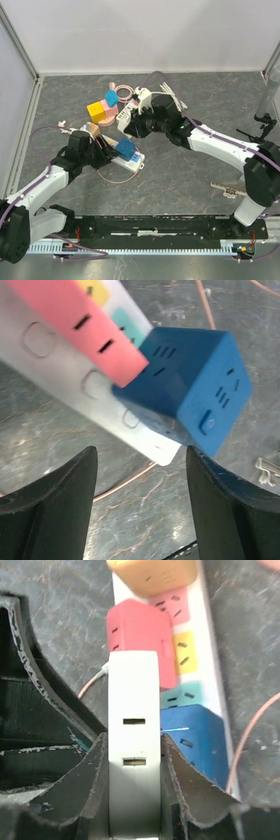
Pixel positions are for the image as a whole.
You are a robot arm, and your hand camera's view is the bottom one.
When you look at this photo, can you tell me which of the two, the flat white plug @ [132, 708] or point [222, 743], is positioned farther away from the camera that took it? point [222, 743]
When you look at this photo, can you tell me which of the two, point [82, 578] or the pink plug @ [139, 634], is positioned farther away from the camera that took it? point [82, 578]
When you look at this photo, can you tell me which of the two, point [164, 776] or point [148, 591], is positioned farther away from the camera that took it? point [148, 591]
